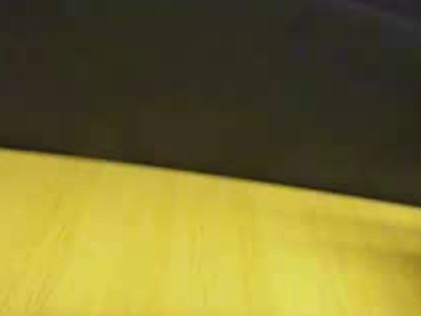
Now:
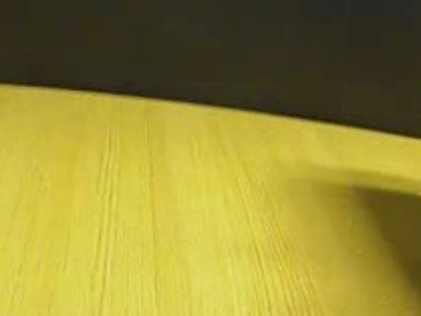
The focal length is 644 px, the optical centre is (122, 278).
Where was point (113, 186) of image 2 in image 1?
[207, 271]
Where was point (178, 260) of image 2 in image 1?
out of view
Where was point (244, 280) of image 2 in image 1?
out of view
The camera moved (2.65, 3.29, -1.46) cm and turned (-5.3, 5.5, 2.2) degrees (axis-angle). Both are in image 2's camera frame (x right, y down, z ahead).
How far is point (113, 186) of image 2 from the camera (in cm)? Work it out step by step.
In image 1: (207, 271)
Lens distortion: too large to triangulate
Depth by eye: about 56.1 cm
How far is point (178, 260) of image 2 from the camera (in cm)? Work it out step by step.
In image 1: out of view, so can't triangulate
Depth by eye: about 48.1 cm
